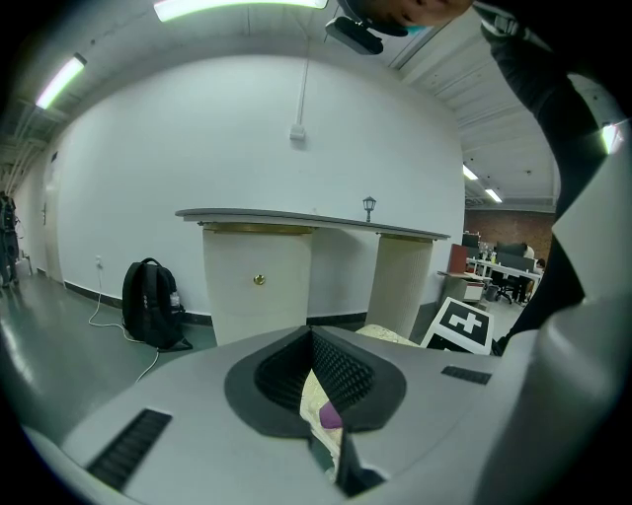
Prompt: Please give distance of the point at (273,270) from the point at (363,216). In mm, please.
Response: 813mm

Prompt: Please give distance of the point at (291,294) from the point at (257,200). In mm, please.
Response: 646mm

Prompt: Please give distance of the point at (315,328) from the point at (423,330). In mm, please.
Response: 1899mm

